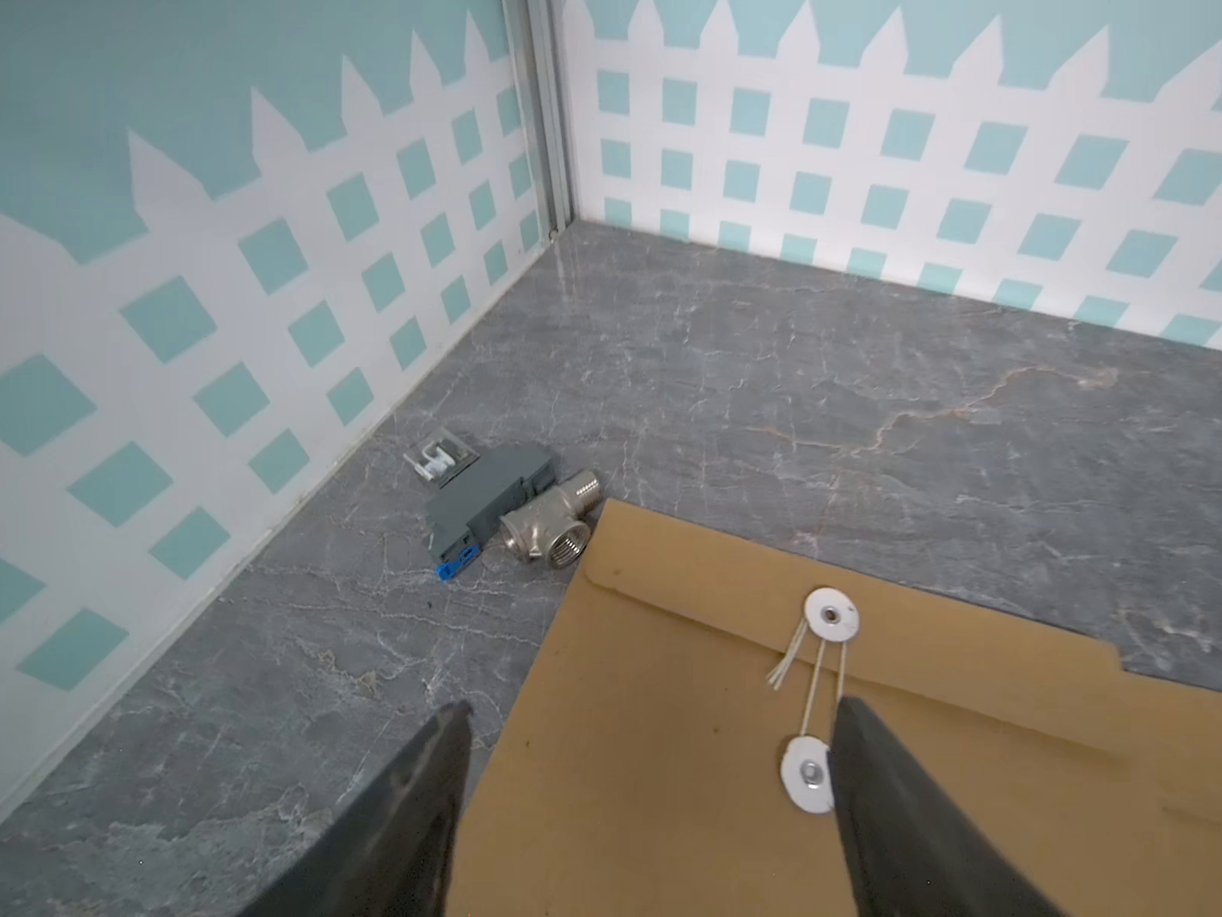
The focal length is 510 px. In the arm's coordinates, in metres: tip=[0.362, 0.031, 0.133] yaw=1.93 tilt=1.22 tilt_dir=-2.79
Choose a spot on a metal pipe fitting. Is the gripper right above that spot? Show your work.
Metal pipe fitting: at (547, 535)
Where the gripper would land: (650, 841)
Gap right in the picture ≈ -0.048 m
Gap up in the picture ≈ 0.108 m
Picture right, in the arm's axes = (cos(yaw), sin(yaw)) = (cos(1.93), sin(1.93)) = (-0.352, 0.936)
Picture up, in the arm's axes = (-sin(yaw), cos(yaw)) = (-0.936, -0.352)
Move = gap right × picture right + gap up × picture up = -0.048 × (-0.352, 0.936) + 0.108 × (-0.936, -0.352) = (-0.084, -0.083) m
New position = tip + move = (0.362, 0.031) + (-0.084, -0.083) = (0.278, -0.052) m
Length of the move = √((-0.084)² + (-0.083)²) = 0.118 m
Lined up (within 0.02 m)? 0.118 ≥ 0.02, so no
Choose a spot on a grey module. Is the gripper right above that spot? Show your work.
Grey module: at (485, 500)
Where the gripper would land: (650, 841)
Gap right in the picture ≈ -0.081 m
Gap up in the picture ≈ 0.128 m
Picture right, in the arm's axes = (cos(yaw), sin(yaw)) = (cos(1.93), sin(1.93)) = (-0.352, 0.936)
Picture up, in the arm's axes = (-sin(yaw), cos(yaw)) = (-0.936, -0.352)
Move = gap right × picture right + gap up × picture up = -0.081 × (-0.352, 0.936) + 0.128 × (-0.936, -0.352) = (-0.091, -0.121) m
New position = tip + move = (0.362, 0.031) + (-0.091, -0.121) = (0.271, -0.090) m
Length of the move = √((-0.091)² + (-0.121)²) = 0.151 m
Lined up (within 0.02 m)? 0.151 ≥ 0.02, so no
